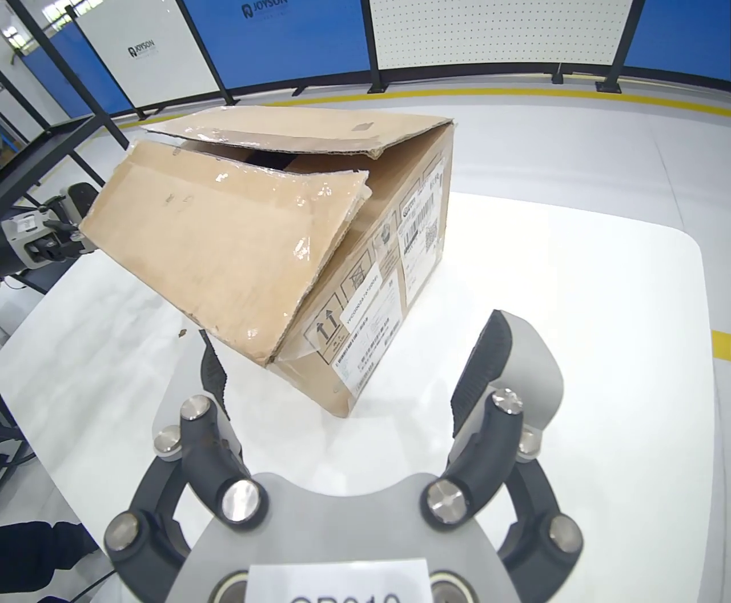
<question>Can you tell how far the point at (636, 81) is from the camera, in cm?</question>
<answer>155.8 centimeters</answer>
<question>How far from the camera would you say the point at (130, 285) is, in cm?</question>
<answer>46.0 centimeters</answer>
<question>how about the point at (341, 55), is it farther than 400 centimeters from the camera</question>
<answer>No</answer>
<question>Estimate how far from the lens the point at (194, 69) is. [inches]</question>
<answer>93.0 inches</answer>
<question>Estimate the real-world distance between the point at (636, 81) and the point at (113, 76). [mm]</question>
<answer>4489 millimeters</answer>
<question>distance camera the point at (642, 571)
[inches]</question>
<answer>6.8 inches</answer>
